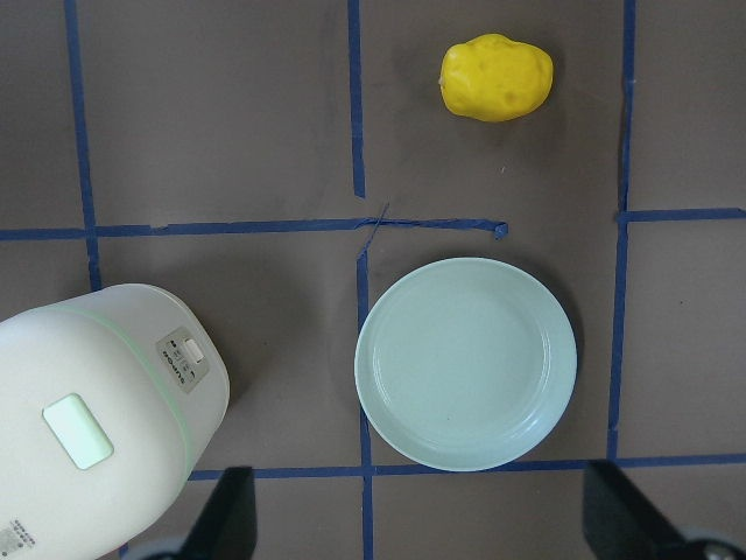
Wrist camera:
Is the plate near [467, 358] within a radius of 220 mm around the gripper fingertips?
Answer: No.
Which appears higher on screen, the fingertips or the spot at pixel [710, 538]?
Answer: The fingertips.
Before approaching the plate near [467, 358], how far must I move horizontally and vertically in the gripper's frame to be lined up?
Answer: 73 mm to the right; 53 mm down.
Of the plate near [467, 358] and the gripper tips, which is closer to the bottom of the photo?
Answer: The gripper tips.
